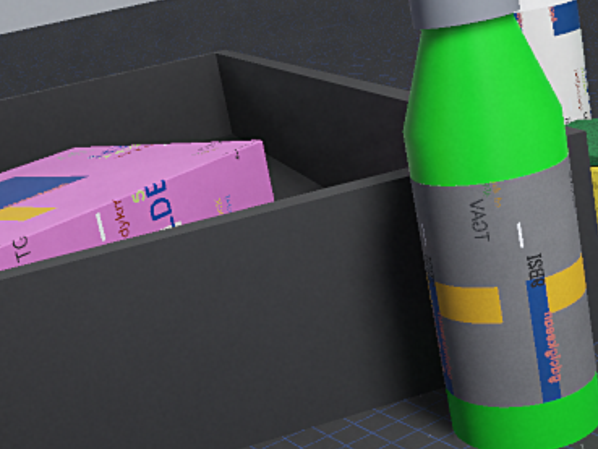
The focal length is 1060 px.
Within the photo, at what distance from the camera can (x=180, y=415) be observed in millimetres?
338

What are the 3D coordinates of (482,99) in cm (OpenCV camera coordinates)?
(4.9, -3.4, 28.4)

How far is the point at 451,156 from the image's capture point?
0.947 ft

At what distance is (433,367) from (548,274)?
7.5cm

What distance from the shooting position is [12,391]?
0.321 metres

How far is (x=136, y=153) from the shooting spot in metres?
0.563

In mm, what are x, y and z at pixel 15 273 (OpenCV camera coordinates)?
(-86, 15, 318)

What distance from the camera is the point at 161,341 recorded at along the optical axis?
0.331 meters

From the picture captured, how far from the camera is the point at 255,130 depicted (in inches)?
32.54

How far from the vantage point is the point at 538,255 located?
11.55 inches

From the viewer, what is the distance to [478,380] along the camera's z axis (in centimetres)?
30.7

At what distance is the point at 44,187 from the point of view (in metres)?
0.518

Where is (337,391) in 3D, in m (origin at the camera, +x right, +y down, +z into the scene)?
(0.013, 0.055, 0.351)
